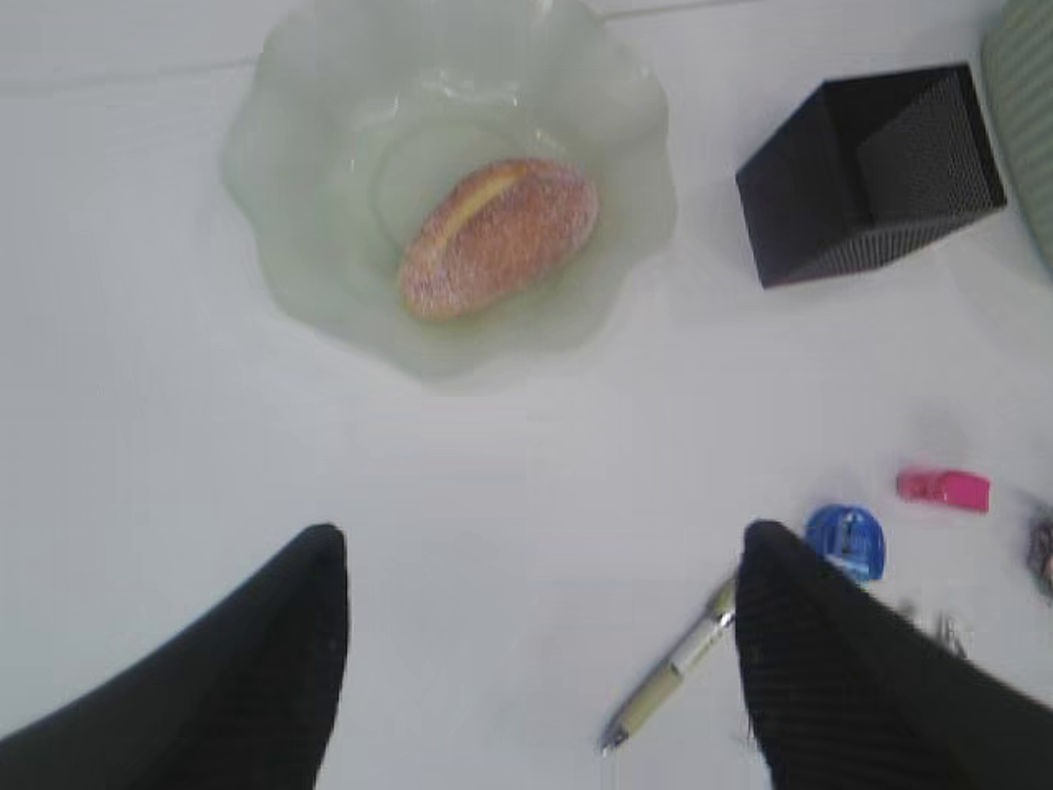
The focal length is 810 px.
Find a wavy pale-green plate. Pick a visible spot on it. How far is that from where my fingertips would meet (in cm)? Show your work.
Where the fingertips would meet: at (542, 582), depth ≈ 12.0 cm
Wavy pale-green plate: at (315, 157), depth ≈ 41.8 cm
Forward = object depth − fingertip depth = 41.8 − 12.0 = 29.8 cm
Right of the fingertips ≈ -11.2 cm
Down from the fingertips ≈ -14.1 cm
Distance = √(forward² + right² + down²) = √(29.8² + (-11.2)² + (-14.1)²) = 34.8 cm
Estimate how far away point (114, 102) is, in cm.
43.3
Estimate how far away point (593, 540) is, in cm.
42.1
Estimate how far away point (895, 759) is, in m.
0.07
